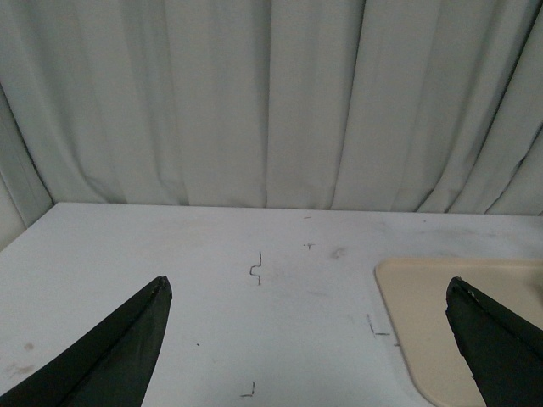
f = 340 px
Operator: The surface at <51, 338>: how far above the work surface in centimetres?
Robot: 0.0cm
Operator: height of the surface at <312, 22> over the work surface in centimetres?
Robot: 30.3cm
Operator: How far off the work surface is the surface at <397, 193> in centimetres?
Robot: 4.0cm
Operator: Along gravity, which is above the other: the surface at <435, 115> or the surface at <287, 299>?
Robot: The surface at <435, 115>
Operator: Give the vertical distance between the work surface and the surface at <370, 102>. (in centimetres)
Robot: 20.3cm
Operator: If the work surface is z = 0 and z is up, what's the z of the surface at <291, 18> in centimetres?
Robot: 30.7cm
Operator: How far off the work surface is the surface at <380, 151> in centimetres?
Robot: 12.5cm
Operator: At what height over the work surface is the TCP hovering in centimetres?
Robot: 25.3cm
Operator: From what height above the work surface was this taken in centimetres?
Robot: 32.5cm
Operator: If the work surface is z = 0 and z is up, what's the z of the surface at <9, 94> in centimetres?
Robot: 20.4cm
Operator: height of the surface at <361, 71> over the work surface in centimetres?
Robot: 24.6cm
